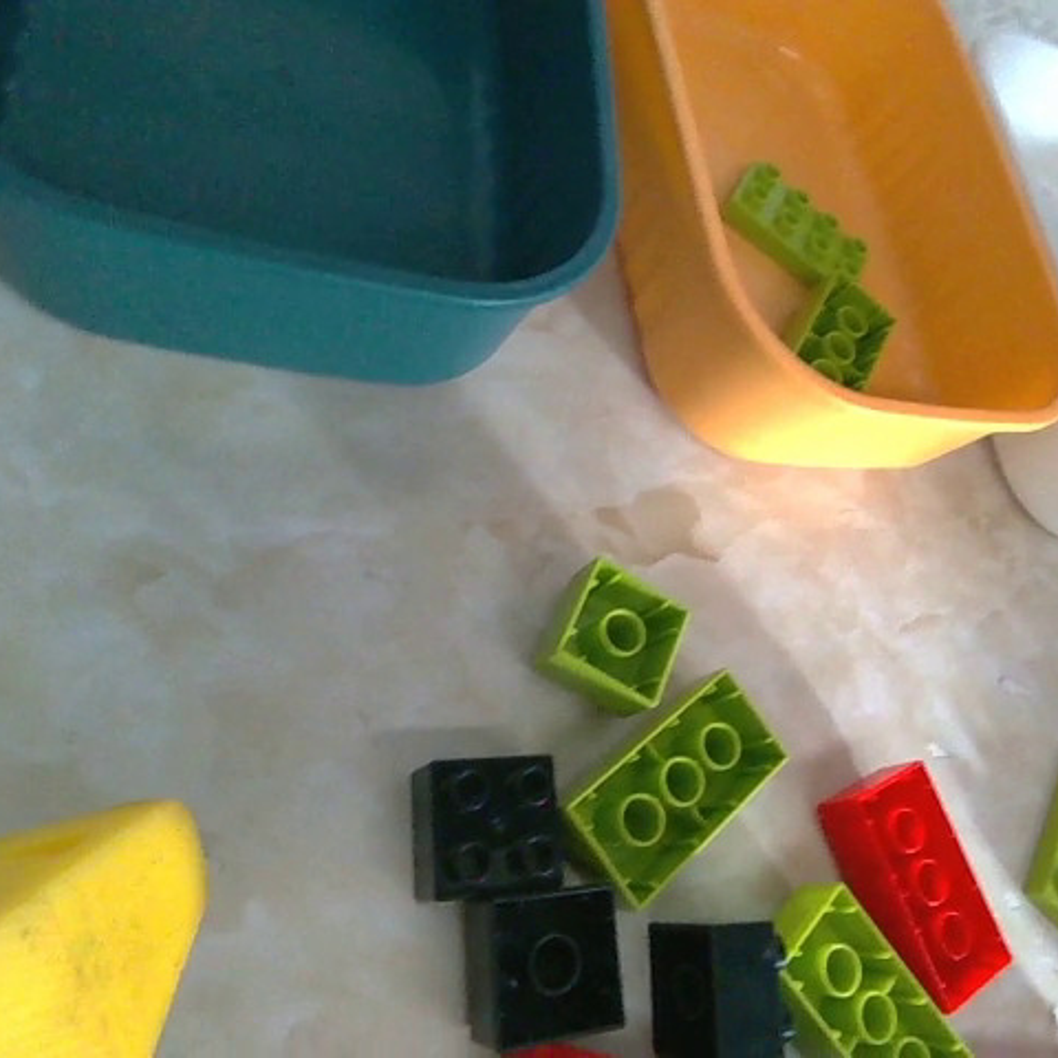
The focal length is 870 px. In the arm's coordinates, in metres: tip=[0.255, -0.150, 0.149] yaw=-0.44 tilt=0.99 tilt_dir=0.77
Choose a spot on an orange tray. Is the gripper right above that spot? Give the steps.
Orange tray: pixel (858, 98)
Going straight down, the gripper lands at: (350, 901)
Gap right in the picture ≈ 0.176 m
Gap up in the picture ≈ 0.348 m
Picture right, in the arm's axes = (cos(yaw), sin(yaw)) = (cos(-0.44), sin(-0.44)) = (0.905, -0.426)
Picture up, in the arm's axes = (-sin(yaw), cos(yaw)) = (0.426, 0.905)
Move = gap right * picture right + gap up * picture up = 0.176 * (0.905, -0.426) + 0.348 * (0.426, 0.905) = (0.308, 0.240) m
New position = tip + move = (0.255, -0.150) + (0.308, 0.240) = (0.563, 0.090) m
Length of the move = sqrt(0.308^2 + 0.240^2) = 0.390 m
Lined up (within 0.02 m)? 0.390 >= 0.02, so no
